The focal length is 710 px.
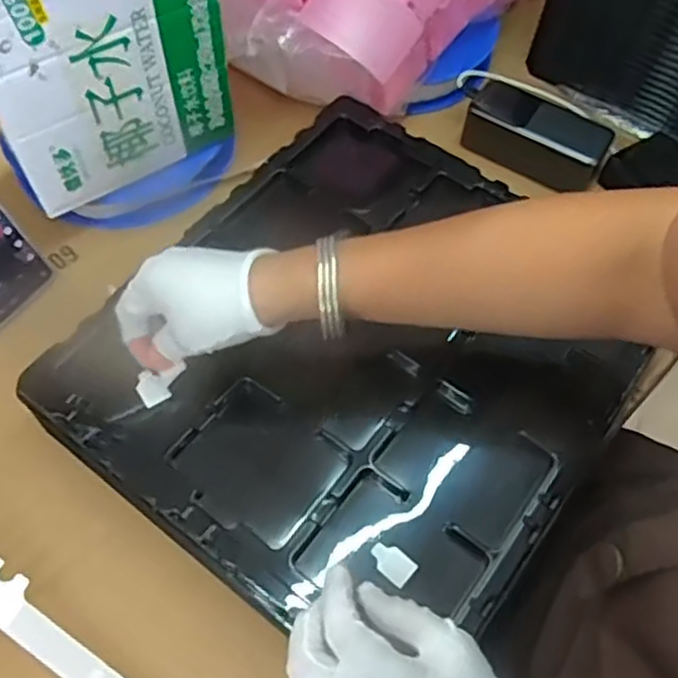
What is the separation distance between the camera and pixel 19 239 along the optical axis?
1.879ft

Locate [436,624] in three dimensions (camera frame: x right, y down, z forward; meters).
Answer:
(0.054, 0.158, 0.391)

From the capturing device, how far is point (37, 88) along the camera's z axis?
49.4 centimetres

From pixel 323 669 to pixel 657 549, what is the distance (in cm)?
17.9

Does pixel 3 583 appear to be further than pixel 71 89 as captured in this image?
No

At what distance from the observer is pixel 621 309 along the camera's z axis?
1.316ft

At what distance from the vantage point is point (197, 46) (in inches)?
21.62

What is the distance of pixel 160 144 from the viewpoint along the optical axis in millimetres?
595

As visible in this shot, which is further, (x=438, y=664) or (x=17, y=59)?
(x=17, y=59)

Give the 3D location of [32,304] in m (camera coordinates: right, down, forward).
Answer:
(-0.254, -0.029, 0.586)

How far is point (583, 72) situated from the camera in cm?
88.3

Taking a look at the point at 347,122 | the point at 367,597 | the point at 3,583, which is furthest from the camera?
the point at 347,122

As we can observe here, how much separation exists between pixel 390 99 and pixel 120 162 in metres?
0.270

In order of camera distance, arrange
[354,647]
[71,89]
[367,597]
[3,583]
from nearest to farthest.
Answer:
[354,647] < [367,597] < [3,583] < [71,89]

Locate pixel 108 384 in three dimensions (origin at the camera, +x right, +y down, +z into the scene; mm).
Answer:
(-160, 31, 491)

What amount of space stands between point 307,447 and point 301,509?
45 mm

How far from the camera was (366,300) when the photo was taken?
43.9 cm

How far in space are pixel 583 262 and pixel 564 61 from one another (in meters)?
0.597

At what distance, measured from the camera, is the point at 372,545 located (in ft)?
1.466

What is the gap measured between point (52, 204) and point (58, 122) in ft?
0.254

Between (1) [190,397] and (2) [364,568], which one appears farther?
(1) [190,397]

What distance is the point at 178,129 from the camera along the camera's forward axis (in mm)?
597

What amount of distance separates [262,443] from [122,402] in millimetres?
102
